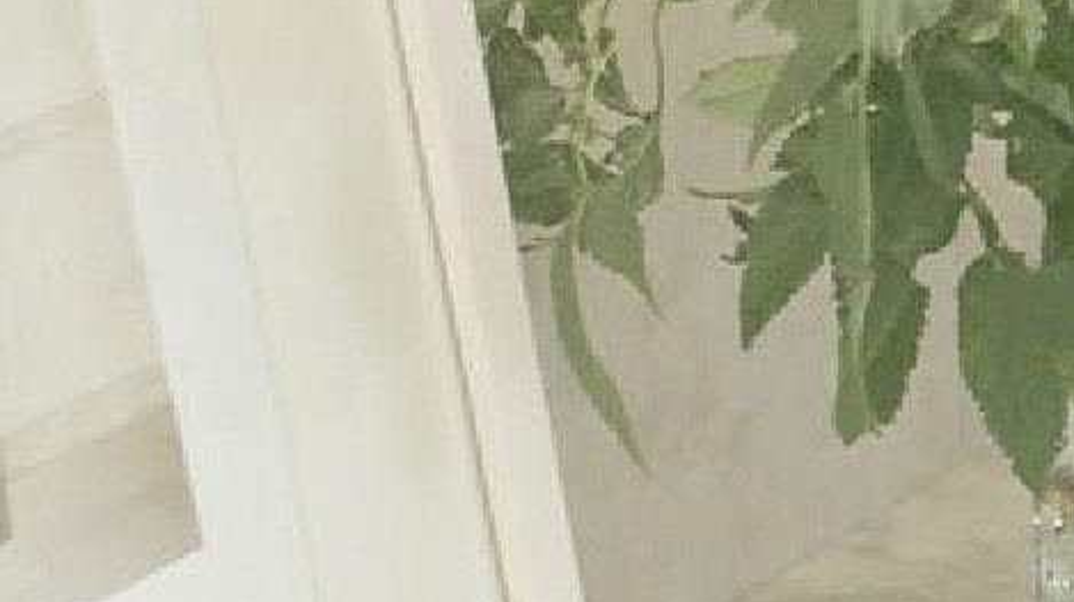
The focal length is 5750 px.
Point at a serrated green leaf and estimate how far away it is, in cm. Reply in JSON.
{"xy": [585, 346], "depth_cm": 123.2}
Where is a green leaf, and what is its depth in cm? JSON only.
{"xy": [1011, 367], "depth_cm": 120.7}
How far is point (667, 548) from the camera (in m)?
1.52
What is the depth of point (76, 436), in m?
1.16
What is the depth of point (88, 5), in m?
1.16
